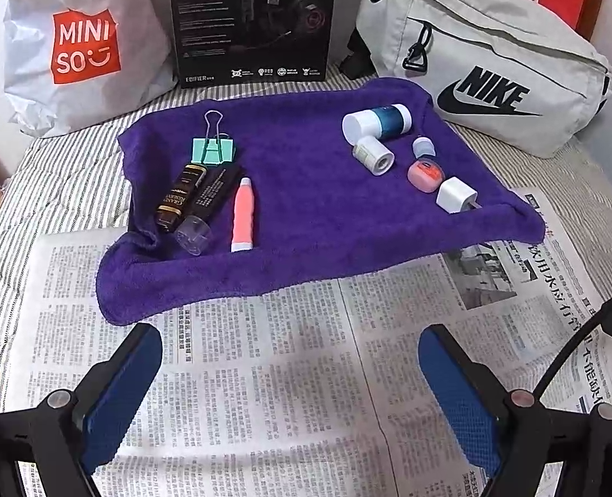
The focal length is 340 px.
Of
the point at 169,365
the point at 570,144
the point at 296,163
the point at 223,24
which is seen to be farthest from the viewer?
the point at 570,144

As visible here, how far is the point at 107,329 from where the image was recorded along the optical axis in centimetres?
21.9

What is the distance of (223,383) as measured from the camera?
206 millimetres

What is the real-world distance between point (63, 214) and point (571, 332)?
50.2 centimetres

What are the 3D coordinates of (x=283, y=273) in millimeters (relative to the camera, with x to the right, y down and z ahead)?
(-16, 18, 242)

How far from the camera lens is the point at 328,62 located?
50.7 centimetres

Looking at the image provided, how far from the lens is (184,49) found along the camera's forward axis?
1.227 feet

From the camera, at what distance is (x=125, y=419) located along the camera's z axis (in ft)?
0.25

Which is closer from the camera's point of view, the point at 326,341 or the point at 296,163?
the point at 326,341

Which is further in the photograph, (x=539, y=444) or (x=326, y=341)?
(x=326, y=341)

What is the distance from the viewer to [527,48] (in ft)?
1.03

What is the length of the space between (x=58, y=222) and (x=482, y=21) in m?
0.55

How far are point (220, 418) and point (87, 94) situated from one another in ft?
1.24

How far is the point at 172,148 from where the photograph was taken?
325mm

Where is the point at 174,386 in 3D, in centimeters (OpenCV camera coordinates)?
(-8.5, 9.2, 20.1)

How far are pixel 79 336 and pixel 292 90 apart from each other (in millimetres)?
394

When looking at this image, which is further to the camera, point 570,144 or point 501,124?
point 570,144

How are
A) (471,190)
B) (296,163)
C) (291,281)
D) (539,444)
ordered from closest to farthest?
1. (539,444)
2. (291,281)
3. (471,190)
4. (296,163)

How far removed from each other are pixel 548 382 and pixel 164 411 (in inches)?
11.24

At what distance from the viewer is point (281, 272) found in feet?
0.79

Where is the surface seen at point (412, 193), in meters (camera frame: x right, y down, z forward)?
(0.104, -0.053, 0.318)

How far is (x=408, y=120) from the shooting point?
13.99 inches

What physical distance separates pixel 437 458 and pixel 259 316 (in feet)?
0.52
